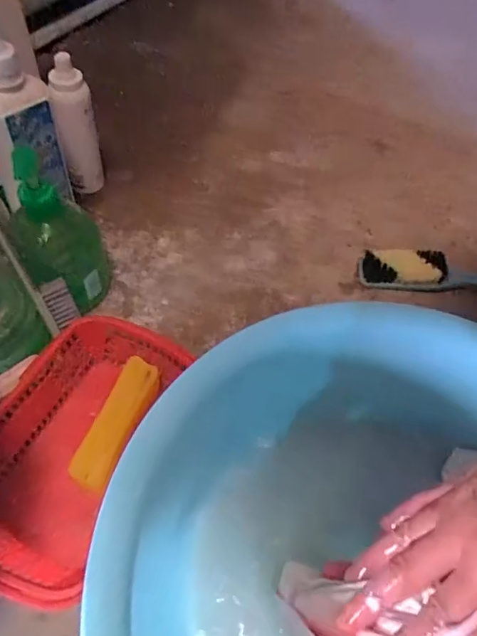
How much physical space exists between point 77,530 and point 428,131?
69.6cm

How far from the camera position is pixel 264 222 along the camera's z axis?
0.589 meters

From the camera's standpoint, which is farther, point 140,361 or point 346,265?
point 346,265

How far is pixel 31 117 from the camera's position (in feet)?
1.392

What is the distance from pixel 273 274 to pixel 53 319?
0.236 metres

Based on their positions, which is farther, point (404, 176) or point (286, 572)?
point (404, 176)

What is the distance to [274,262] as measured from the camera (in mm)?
558

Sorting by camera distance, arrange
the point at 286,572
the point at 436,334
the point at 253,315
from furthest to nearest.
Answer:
the point at 253,315, the point at 436,334, the point at 286,572

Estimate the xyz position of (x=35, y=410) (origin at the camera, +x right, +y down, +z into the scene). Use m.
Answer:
(-0.179, 0.082, 0.435)

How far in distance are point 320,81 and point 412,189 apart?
0.242 metres

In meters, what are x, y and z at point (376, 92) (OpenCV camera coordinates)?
(0.213, -0.349, 0.763)

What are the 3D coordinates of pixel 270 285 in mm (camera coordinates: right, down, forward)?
(35, -35, 538)

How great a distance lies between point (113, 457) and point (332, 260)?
32.9 cm

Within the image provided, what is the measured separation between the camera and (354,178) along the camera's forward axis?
64.3cm

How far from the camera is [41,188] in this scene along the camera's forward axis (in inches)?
15.92

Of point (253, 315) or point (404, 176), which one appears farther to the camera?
point (404, 176)

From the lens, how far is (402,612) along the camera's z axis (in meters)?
0.264

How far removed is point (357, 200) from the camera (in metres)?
0.618

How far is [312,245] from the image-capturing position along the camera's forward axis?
1.874 feet

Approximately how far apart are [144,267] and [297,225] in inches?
7.40

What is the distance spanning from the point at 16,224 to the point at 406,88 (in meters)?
0.691

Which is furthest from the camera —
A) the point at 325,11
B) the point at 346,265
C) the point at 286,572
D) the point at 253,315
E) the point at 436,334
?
the point at 325,11

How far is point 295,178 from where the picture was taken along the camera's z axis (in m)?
0.632
